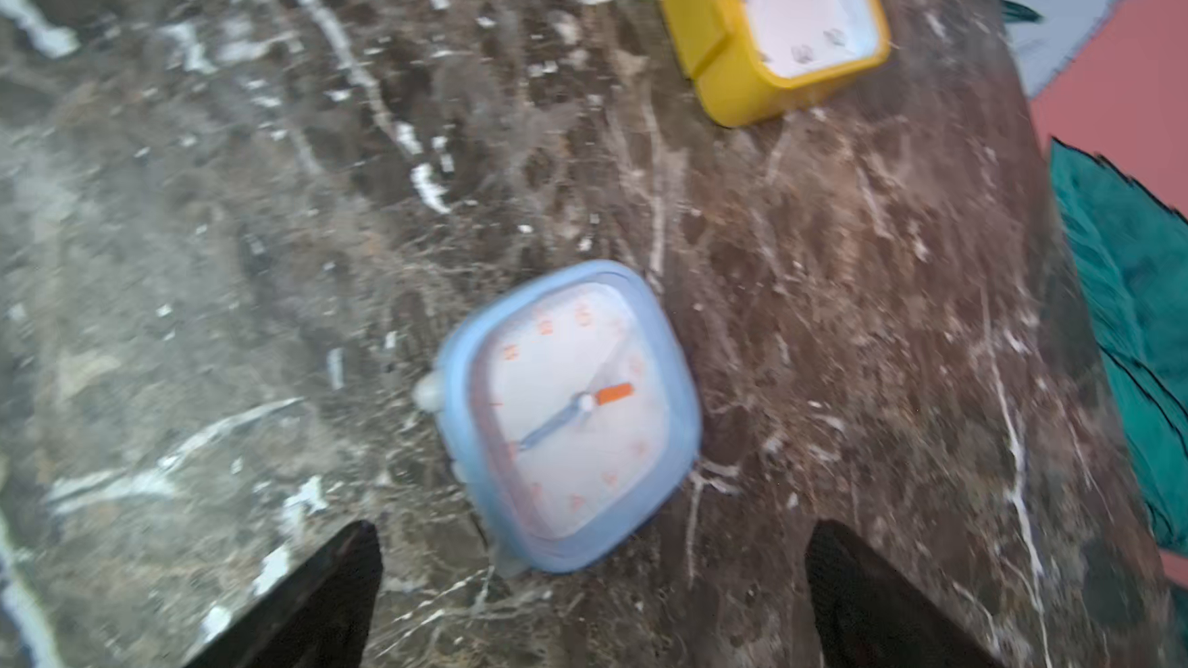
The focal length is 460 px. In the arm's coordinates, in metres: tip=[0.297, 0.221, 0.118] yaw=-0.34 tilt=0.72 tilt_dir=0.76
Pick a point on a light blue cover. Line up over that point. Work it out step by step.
Light blue cover: pixel (553, 556)
Going straight down, the gripper lands at: (520, 471)
Gap right in the picture ≈ 0.011 m
Gap up in the picture ≈ -0.024 m
Picture right, in the arm's axes = (cos(yaw), sin(yaw)) = (cos(-0.34), sin(-0.34)) = (0.943, -0.333)
Picture up, in the arm's axes = (-sin(yaw), cos(yaw)) = (0.333, 0.943)
Move = gap right × picture right + gap up × picture up = 0.011 × (0.943, -0.333) + (-0.024) × (0.333, 0.943) = (0.002, -0.026) m
Target = tip + move = (0.297, 0.221) + (0.002, -0.026) = (0.299, 0.195) m
Distance to move = √(0.002² + (-0.026)²) = 0.026 m
Already lined up (within 0.02 m)? 0.026 ≥ 0.02, so no
